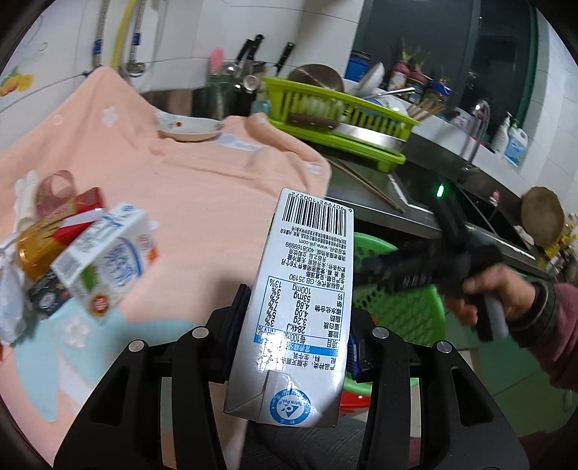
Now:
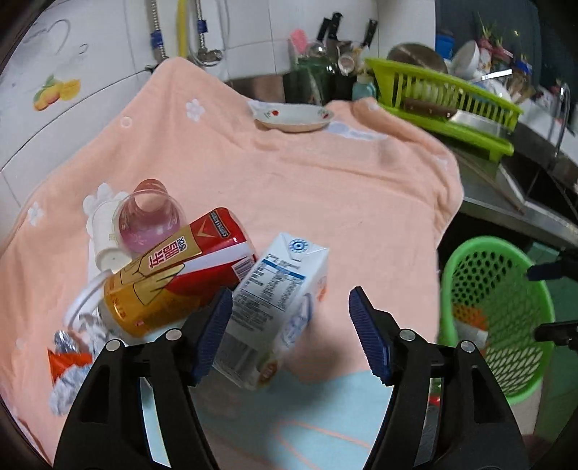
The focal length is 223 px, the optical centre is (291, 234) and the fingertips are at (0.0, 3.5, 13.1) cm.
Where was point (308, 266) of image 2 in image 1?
[128, 220]
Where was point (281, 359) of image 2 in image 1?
[114, 298]
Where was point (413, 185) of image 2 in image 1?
[264, 182]
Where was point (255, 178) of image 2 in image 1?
[140, 174]
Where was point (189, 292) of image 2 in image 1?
[64, 242]
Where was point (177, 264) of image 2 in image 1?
[60, 220]
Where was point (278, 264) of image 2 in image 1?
[112, 218]
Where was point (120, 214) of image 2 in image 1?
[38, 192]
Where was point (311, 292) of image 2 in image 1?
[132, 241]
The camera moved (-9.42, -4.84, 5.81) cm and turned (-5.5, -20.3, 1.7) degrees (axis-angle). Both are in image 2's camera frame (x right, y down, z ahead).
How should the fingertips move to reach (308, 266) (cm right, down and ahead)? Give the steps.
Same point in image 1: (128, 220)
Lens distortion: too large to triangulate
Estimated depth ≈ 14.6 cm
Right of the camera = (x − centre x) × depth / focal length = (308 − 291) × 14.6 / 223 = 1.1 cm
Down from the camera = (y − centre y) × depth / focal length = (266 − 234) × 14.6 / 223 = 2.1 cm
Offset = (right, down, depth) − fingertips = (1.1, 2.1, 14.6) − (0.0, 3.5, 13.1) = (1.1, -1.4, 1.5) cm
Between the fingers? no
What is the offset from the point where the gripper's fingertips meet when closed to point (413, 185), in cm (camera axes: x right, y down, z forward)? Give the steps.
Same point in image 1: (264, 182)
Lens distortion: too large to triangulate
Estimated depth ≈ 27.9 cm
Right of the camera ≈ 17.4 cm
Down from the camera ≈ -6.9 cm
Offset = (right, down, depth) − fingertips = (17.4, -6.9, 27.9) − (0.0, 3.5, 13.1) = (17.4, -10.4, 14.8) cm
Between the fingers? no
